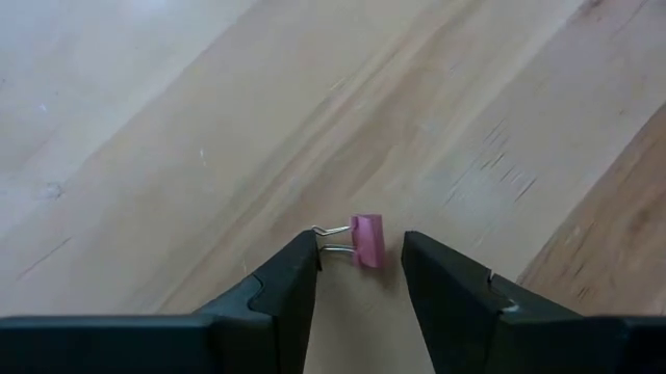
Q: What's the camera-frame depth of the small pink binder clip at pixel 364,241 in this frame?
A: 10.0 centimeters
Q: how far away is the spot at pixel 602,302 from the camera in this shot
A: 9.8 centimeters
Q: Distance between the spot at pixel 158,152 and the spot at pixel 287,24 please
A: 6.1 centimeters
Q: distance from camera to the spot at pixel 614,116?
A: 10.6 centimeters
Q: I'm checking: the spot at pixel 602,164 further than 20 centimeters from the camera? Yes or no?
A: no
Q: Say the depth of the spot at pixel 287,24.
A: 11.5 centimeters
